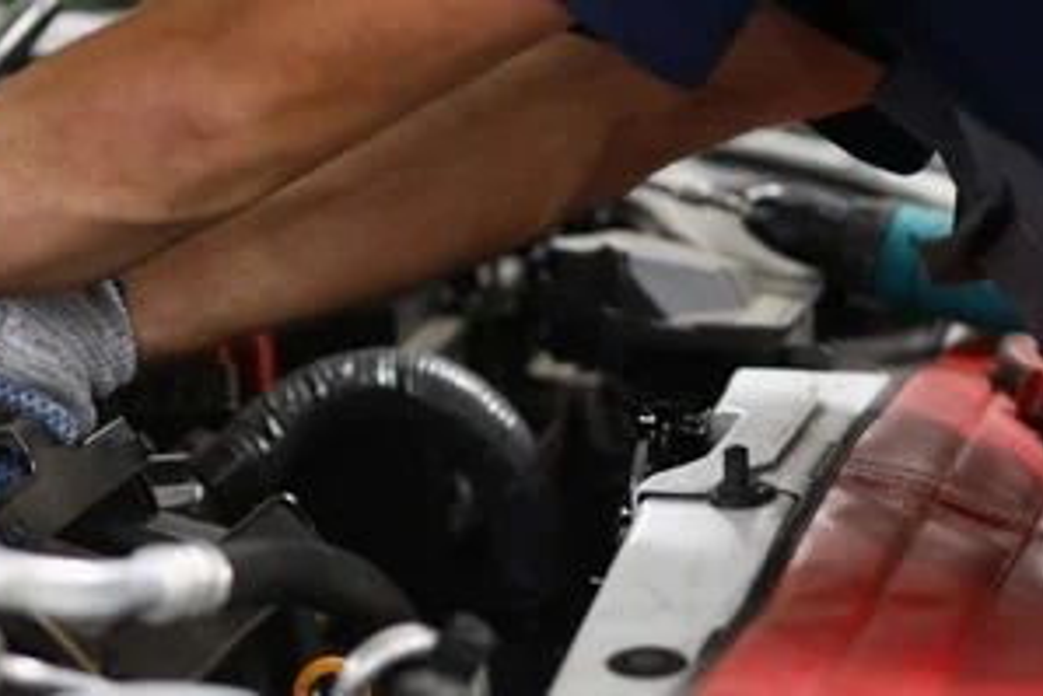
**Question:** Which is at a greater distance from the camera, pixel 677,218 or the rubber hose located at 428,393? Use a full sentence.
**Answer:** In terms of distance to the camera, between pixel 677,218 and the rubber hose located at 428,393 the larger belongs to pixel 677,218.

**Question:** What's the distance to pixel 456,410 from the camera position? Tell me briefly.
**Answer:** Looking through the camera, pixel 456,410 is about 2.41 meters away.

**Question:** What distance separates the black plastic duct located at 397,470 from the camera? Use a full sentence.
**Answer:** The camera's distance to the black plastic duct located at 397,470 comes out to 2.49 meters.

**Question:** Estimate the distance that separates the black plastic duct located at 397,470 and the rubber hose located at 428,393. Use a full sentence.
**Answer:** The distance from the black plastic duct located at 397,470 to the rubber hose located at 428,393 is 0.09 meters.

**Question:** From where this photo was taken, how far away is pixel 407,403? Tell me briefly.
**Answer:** The distance between the lens and pixel 407,403 is 2.42 meters.

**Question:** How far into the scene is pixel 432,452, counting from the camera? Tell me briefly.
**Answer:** The camera sees pixel 432,452 at a depth of 2.46 meters.

